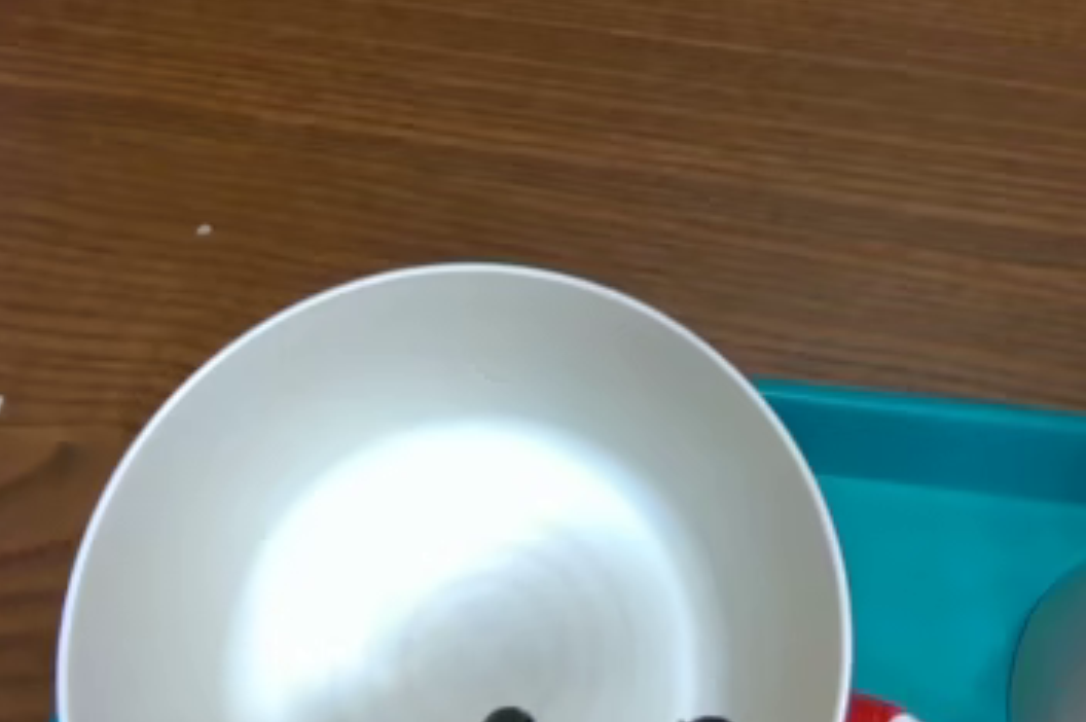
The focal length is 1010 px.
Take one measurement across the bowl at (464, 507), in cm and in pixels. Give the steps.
Physical span ≈ 12.0 cm
Edge pixels: (66, 612), (846, 612)
Span in pixels = 846 − 66 = 780 px
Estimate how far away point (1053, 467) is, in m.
0.209
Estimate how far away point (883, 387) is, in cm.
22.9
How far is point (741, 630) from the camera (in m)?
0.178
